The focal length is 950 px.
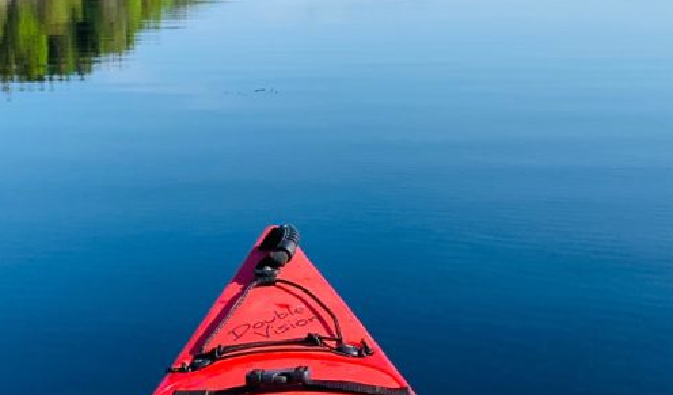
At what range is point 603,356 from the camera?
365 inches

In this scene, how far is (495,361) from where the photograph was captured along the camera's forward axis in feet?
30.1

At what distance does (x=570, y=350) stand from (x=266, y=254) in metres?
3.11

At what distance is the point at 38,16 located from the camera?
4897 cm

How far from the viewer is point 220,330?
715 cm

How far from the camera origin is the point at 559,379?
28.8 feet

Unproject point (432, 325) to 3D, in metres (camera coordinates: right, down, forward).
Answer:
(0.98, 1.32, 9.98)

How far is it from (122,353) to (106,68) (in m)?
22.5

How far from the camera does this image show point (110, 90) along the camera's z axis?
26058 millimetres

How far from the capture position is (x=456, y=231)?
13176mm

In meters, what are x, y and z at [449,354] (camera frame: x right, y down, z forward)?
(1.09, 1.52, 9.33)

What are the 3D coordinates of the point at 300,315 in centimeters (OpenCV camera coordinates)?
(-29, 92, 746)

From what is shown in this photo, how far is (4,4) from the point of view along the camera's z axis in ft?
189

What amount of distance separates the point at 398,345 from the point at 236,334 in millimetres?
2814

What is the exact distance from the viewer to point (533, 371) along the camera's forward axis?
8.95m

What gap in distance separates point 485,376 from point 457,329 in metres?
1.09
